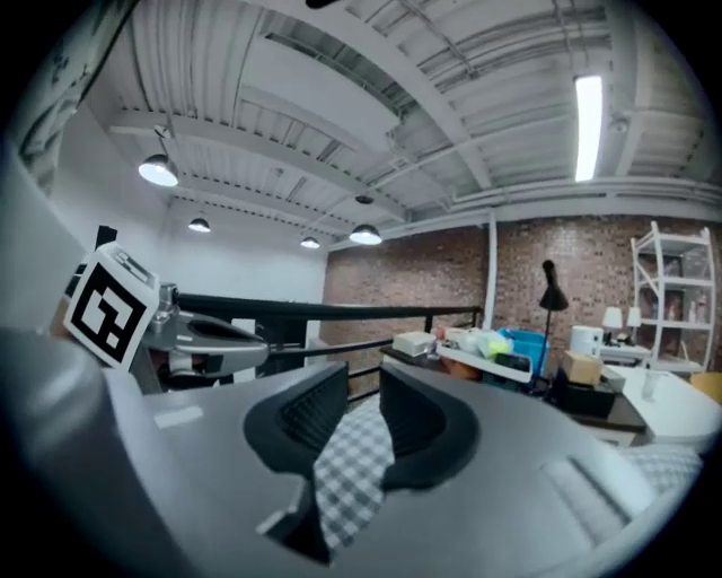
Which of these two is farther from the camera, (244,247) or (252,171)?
(244,247)

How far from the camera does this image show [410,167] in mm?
1817

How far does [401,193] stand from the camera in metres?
3.133

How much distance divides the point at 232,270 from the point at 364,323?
437.8 cm

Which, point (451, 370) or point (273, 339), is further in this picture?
point (273, 339)

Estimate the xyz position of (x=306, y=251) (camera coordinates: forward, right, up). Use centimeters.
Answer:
(617.2, -213.4, 113.1)

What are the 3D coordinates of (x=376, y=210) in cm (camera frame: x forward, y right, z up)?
(398.6, 32.3, 173.2)

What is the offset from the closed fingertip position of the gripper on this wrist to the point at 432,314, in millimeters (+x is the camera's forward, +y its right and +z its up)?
(1303, 614, -237)

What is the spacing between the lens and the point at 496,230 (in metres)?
2.275

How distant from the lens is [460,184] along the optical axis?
7.839 feet

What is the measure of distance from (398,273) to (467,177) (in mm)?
2371

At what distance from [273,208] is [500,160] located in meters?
4.513

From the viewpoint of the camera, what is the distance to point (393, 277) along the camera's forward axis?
13.113 feet

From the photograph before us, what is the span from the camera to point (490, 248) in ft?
7.403

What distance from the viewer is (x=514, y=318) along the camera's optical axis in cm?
194.6

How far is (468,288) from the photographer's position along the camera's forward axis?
2592mm

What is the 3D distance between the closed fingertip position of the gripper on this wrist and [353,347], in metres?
0.861

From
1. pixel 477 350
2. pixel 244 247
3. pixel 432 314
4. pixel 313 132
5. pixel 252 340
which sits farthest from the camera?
pixel 244 247

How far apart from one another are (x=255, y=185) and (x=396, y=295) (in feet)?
13.279

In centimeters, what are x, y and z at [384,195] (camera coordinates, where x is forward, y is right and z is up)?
(326.2, 43.2, 174.9)

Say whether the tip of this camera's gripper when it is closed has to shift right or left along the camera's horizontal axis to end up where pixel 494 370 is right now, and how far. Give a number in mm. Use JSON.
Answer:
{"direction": "right", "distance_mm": 478}

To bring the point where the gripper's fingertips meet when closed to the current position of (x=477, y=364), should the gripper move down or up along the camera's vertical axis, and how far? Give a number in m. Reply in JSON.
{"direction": "down", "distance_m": 0.259}

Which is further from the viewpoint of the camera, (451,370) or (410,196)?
(410,196)

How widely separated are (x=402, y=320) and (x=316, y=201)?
3440mm

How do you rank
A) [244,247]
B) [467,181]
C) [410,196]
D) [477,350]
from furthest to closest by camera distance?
[244,247] → [410,196] → [467,181] → [477,350]

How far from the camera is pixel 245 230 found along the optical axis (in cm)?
468.6

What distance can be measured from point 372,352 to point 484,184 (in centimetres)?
408.1
